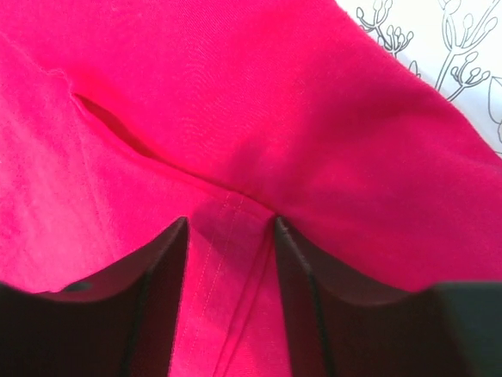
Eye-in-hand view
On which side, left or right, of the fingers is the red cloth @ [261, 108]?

right

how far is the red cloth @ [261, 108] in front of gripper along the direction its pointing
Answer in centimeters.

2.4

